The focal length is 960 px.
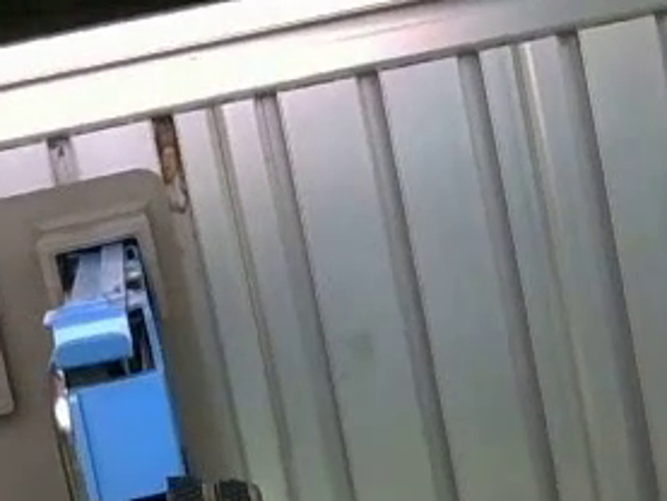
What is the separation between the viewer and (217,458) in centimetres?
37.4

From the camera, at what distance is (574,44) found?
1.265 feet

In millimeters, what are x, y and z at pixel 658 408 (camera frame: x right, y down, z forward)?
(127, 61, 415)

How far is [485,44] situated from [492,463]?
6.49 inches

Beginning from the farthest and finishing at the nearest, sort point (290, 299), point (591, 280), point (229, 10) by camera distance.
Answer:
point (591, 280)
point (290, 299)
point (229, 10)

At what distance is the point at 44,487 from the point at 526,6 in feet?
0.851

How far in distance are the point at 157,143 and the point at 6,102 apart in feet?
0.195

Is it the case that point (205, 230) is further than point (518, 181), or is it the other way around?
point (518, 181)

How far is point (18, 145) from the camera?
1.127 feet

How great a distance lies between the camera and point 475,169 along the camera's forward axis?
15.10 inches

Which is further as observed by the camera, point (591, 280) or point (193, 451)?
point (591, 280)

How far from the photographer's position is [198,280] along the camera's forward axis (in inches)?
14.42

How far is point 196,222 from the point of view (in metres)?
0.362

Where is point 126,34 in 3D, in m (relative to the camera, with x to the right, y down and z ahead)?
(-0.077, -0.080, 0.345)

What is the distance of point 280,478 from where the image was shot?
383 millimetres

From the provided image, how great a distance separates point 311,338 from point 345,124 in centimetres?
8.4

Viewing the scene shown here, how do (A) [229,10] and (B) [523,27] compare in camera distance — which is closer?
(A) [229,10]

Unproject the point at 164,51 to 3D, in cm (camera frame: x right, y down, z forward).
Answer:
(-6.3, -7.5, 35.1)

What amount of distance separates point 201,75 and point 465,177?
11.0 cm

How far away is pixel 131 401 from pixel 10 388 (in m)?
0.153

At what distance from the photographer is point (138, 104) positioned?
35.1cm

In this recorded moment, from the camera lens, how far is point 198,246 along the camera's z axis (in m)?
0.364

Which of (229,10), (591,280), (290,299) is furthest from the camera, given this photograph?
(591,280)
